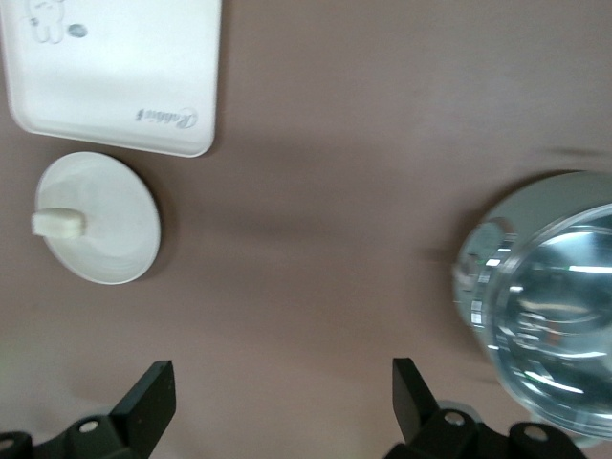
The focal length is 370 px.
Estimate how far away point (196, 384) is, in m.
0.620
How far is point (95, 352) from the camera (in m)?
0.647
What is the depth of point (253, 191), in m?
0.503
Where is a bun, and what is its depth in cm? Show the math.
Position in the image: (59, 223)
Opposite edges: (58, 207), (58, 238)
Span in pixels = 238 - 207 = 31 px
Real span ~ 4.6 cm
Depth = focal length * real span / span in pixels = 370 * 4.6 / 31 = 54.9 cm
